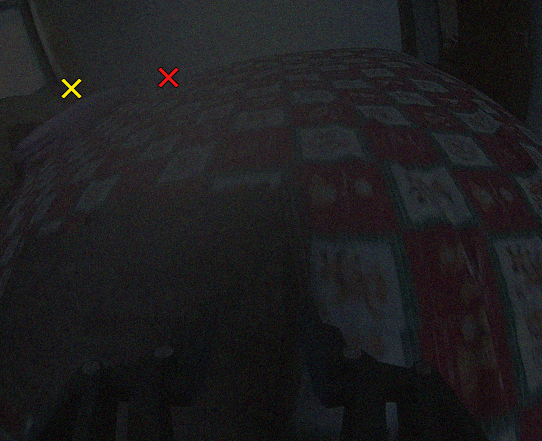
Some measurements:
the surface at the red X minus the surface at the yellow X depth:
59.4 cm
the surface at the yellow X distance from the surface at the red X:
80.8 cm
